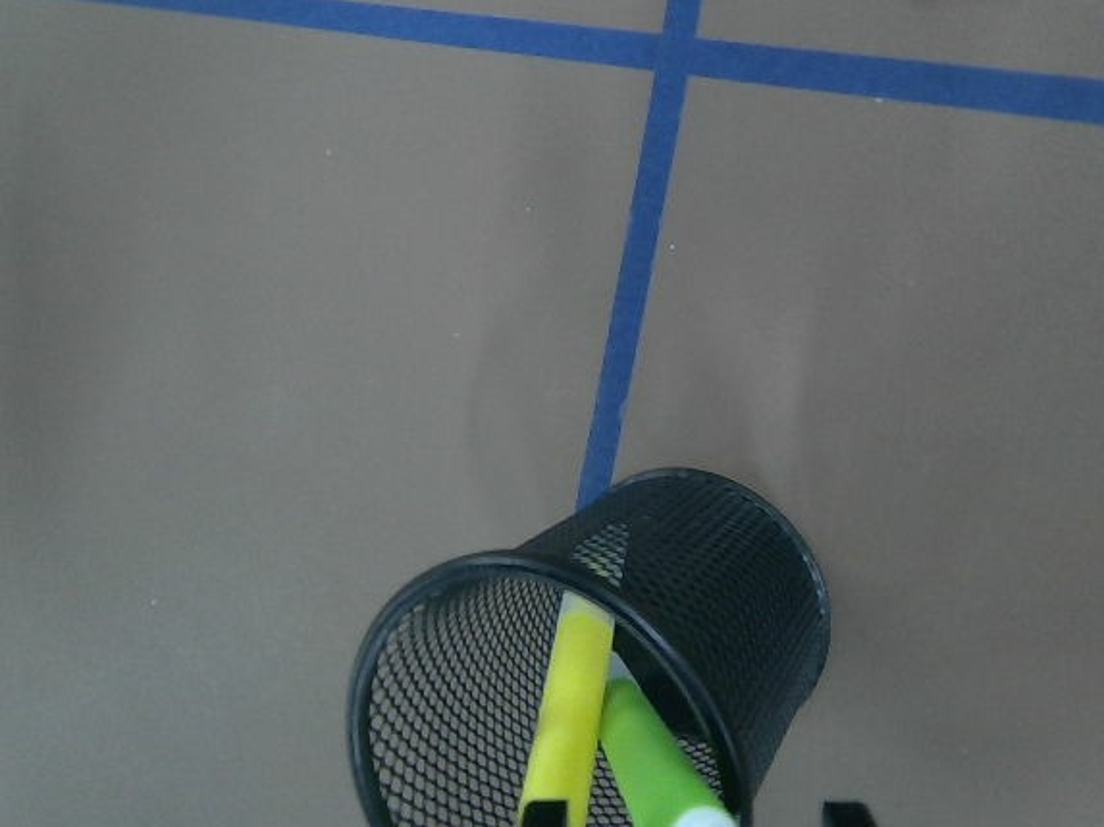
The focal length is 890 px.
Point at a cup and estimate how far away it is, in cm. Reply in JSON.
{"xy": [752, 577], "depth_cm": 21.3}
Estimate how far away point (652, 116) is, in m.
0.252
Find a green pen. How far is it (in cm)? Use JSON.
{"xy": [646, 758], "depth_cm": 18.1}
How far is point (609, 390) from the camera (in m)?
0.267
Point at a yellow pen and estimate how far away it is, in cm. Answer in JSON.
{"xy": [563, 714], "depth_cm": 19.2}
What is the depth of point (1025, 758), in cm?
23.0
